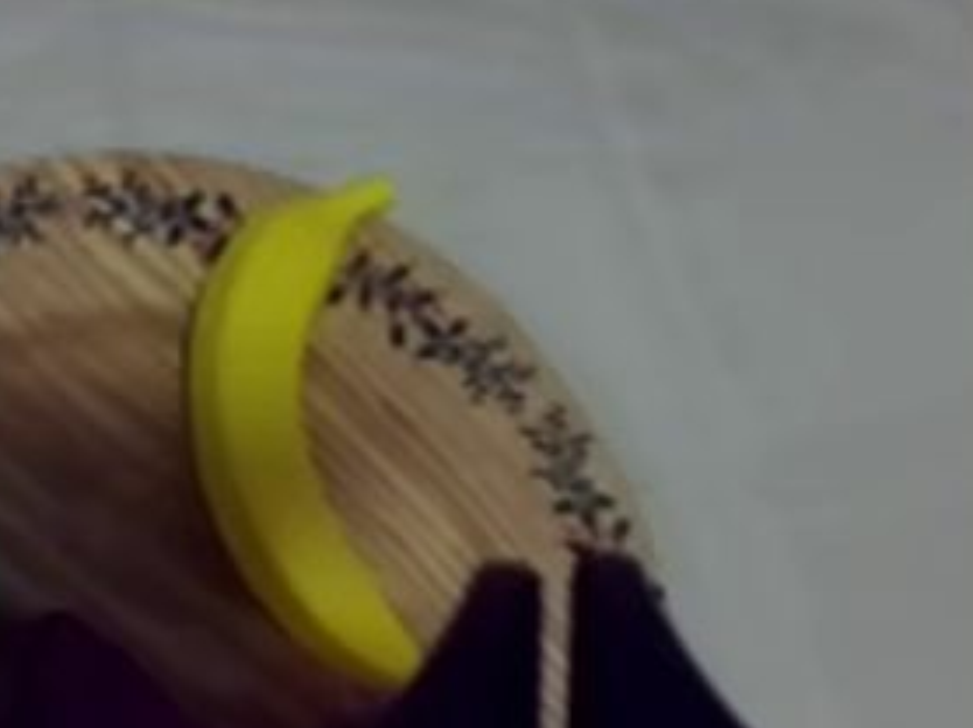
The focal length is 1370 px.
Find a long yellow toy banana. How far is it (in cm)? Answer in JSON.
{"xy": [271, 274], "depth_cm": 35.8}
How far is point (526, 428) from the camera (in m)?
0.41
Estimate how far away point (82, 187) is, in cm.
37.0
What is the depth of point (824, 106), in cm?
50.5
